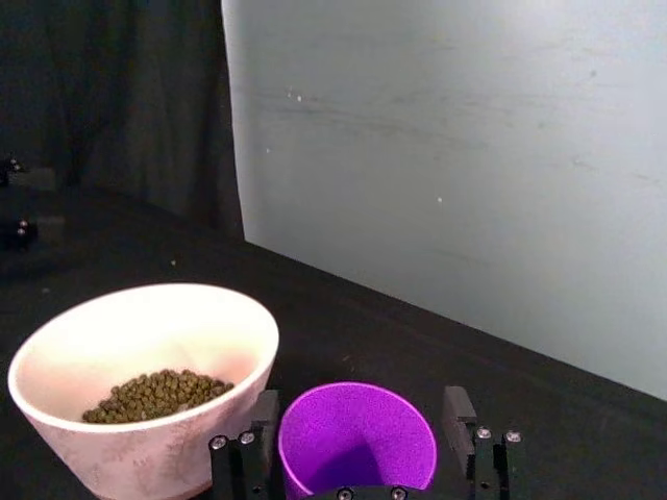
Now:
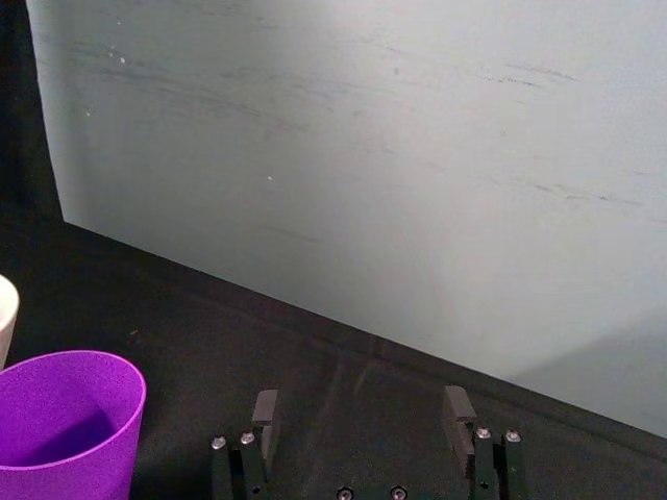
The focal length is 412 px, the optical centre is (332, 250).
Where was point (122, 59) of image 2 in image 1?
[299, 98]
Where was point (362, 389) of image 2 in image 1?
[604, 441]
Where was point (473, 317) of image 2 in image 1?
out of view
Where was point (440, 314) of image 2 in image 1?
[650, 351]
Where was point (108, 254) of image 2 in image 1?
[307, 278]
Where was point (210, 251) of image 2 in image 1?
[375, 273]
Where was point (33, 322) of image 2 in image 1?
hidden
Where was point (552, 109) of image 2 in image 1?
out of view
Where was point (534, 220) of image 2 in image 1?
out of view
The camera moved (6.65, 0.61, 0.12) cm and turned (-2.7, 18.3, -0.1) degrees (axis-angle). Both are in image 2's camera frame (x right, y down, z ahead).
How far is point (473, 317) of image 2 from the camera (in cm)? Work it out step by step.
Same point in image 1: out of view, so can't triangulate
Depth ≈ 69.3 cm
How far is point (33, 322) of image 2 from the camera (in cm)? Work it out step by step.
Same point in image 1: hidden, so can't triangulate
Depth ≈ 33.8 cm
